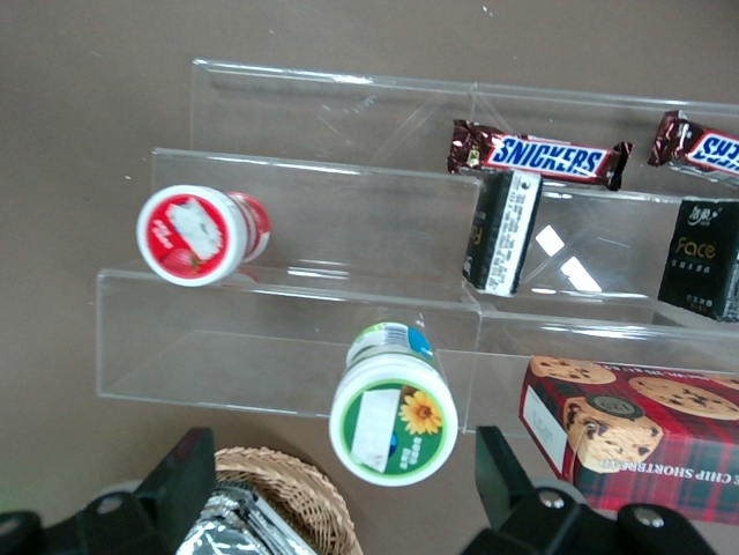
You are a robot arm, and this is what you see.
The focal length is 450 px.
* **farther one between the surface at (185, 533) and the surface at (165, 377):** the surface at (165, 377)
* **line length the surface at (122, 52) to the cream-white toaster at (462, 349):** not in this picture
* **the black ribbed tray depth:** not in frame
